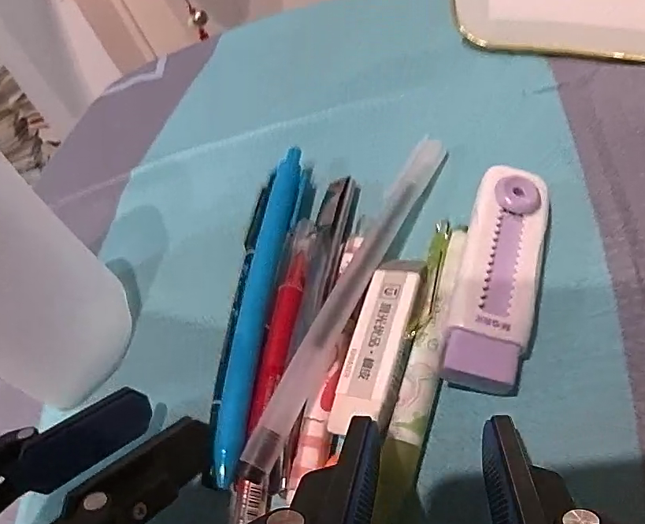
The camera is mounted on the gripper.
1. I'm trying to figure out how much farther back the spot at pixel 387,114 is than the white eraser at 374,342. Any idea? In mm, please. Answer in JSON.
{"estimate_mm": 85}
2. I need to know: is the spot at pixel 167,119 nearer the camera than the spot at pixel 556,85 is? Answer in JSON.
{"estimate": false}
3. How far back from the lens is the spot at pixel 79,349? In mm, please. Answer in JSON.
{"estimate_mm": 186}
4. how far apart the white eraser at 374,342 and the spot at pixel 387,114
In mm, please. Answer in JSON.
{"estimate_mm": 129}
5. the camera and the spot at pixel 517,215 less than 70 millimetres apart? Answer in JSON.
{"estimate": false}
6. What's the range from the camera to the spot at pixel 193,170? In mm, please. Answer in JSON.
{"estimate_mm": 268}
